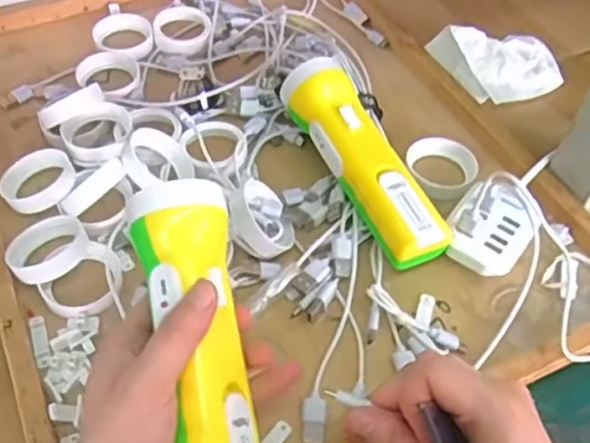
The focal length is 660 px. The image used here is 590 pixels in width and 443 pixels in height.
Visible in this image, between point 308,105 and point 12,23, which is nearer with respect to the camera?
point 308,105

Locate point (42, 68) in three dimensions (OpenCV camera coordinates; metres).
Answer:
(-0.222, -0.134, 0.570)

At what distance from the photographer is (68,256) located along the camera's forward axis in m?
0.426

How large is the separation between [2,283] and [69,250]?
0.046 meters

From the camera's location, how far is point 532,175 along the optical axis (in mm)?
498

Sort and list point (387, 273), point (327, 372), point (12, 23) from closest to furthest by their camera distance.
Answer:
point (327, 372)
point (387, 273)
point (12, 23)

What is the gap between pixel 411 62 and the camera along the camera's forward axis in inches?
23.05

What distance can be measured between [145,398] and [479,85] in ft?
1.317

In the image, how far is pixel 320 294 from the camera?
42.6 cm

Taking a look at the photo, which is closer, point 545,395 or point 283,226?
point 545,395

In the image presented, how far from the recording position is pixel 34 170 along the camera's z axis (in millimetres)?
475

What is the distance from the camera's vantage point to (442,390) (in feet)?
1.028

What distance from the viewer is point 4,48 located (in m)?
0.582

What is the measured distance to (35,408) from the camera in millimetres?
365

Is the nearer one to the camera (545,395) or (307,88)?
(545,395)

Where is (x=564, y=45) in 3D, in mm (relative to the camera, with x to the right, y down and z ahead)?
(259, -169, 650)

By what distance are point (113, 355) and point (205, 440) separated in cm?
6.4

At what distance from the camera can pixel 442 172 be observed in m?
0.524

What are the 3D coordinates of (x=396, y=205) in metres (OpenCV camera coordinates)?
(0.066, -0.010, 0.434)

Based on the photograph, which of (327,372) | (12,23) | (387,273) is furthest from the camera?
(12,23)

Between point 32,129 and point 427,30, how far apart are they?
1.200 ft

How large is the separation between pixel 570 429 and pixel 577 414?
0.012 meters

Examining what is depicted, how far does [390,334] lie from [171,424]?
6.70 inches
